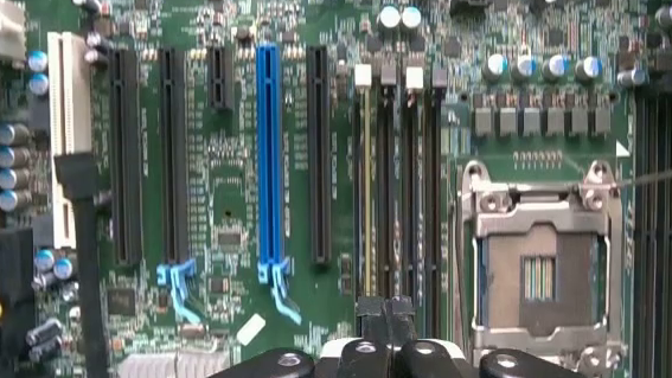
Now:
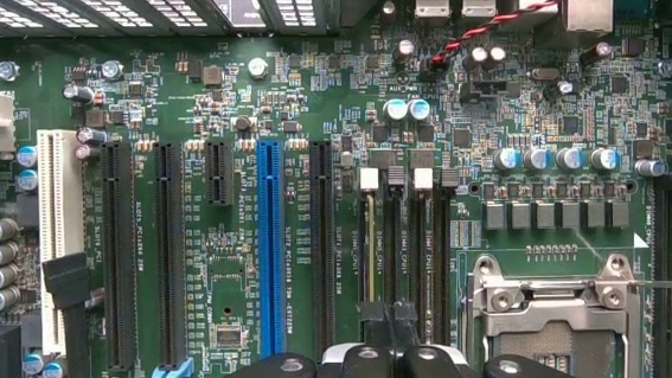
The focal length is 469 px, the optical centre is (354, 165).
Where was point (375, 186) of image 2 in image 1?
[368, 84]
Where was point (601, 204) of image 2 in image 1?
[584, 112]
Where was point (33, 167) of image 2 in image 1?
[44, 71]
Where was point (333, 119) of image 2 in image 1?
[329, 29]
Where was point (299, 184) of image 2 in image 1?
[296, 92]
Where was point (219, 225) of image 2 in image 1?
[221, 131]
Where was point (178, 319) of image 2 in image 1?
[181, 221]
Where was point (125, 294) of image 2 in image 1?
[131, 195]
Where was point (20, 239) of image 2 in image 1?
[32, 145]
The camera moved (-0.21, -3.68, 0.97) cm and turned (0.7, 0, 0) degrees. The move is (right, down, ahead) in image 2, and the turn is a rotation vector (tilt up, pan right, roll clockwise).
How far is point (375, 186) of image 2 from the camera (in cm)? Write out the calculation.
Same point in image 1: (368, 84)
Lens distortion: small
Corrected for the turn = (368, 84) rotated by (-0.7, 0, 0) degrees = (368, 90)
Parallax in y = 90 - 186 = -96 px
Pixels from centre = 90 - 165 = -75 px
Depth = (focal length * move down - pixels from centre * move ahead) / parallax = (469 * (-3.68) - (-75) * 0.97) / (-96) = (-1725.92 - (-72.75)) / (-96) = -1653.17 / (-96) = 17.2 cm
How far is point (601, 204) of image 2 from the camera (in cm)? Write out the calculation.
Same point in image 1: (584, 112)
Lens distortion: small
Corrected for the turn = (584, 112) rotated by (-0.7, 0, 0) degrees = (584, 118)
Parallax in y = 118 - 204 = -86 px
Pixels from centre = 118 - 165 = -47 px
Depth = (focal length * move down - pixels from centre * move ahead) / parallax = (469 * (-3.68) - (-47) * 0.97) / (-86) = (-1725.92 - (-45.59)) / (-86) = -1680.33 / (-86) = 19.5 cm
